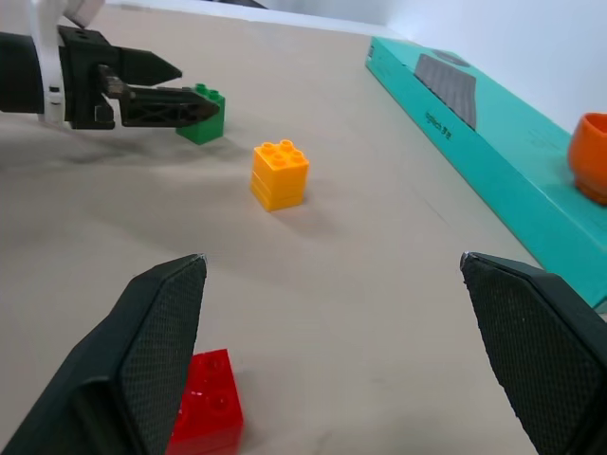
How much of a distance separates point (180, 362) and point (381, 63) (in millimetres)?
581

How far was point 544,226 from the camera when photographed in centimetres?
31.1

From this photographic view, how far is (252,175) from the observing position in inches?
11.32

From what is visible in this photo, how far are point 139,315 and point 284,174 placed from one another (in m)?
0.210

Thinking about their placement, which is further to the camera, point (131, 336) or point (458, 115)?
point (458, 115)

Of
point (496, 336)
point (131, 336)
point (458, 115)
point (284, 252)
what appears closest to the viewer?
point (131, 336)

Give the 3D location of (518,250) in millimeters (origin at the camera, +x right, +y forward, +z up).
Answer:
(187, 318, -20)

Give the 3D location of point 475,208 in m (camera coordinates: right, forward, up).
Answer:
(0.166, 0.353, 0.018)

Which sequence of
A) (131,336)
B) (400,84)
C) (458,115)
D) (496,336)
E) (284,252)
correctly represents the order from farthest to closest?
(400,84) > (458,115) > (284,252) > (496,336) > (131,336)

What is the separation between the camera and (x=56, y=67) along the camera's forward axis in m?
0.230

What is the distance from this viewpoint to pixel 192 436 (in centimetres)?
12.7

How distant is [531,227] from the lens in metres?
0.322

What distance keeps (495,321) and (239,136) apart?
0.307m

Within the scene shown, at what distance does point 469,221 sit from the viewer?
33.2 cm

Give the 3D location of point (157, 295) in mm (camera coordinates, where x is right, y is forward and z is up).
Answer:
(-26, 70, -13)

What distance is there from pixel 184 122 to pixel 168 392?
26.1 cm

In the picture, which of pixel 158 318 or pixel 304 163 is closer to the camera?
pixel 158 318

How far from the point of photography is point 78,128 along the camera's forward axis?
26.1 centimetres

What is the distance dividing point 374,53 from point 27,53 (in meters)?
0.489

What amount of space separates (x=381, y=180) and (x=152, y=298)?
30.7 cm

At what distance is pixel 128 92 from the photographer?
0.247 metres

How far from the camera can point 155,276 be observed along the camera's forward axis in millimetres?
76

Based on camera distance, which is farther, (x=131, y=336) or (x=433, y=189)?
(x=433, y=189)
